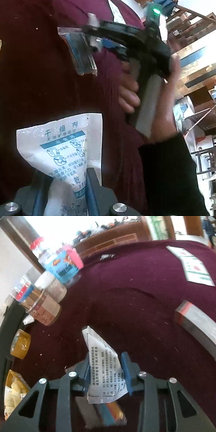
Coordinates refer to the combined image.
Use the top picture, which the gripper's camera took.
Query: Which is nearer to the camera, would you say: the maroon tablecloth located at (31, 45) or the point at (81, 77)?
Result: maroon tablecloth located at (31, 45)
Query: Can you tell how far the blue packet located at (82, 54) is from the camera (cm)? Number only.
Result: 31.9
Query: Give me the range from the camera to the white desiccant packet located at (64, 158). (in cm) Number only.
Result: 10.5
Query: Which is farther from the spot the photo was taken from, the point at (209, 160) or the point at (8, 87)?
Result: point at (209, 160)
Query: Camera-to-point at (62, 160) range (cm)? Number only.
Result: 10.3
Query: In this picture, how far from the camera is the point at (43, 3) (cm)? Number only.
Result: 33.3
Query: How far off is the point at (159, 77) from whoever took this picture (cm)? Number only.
Result: 26.8
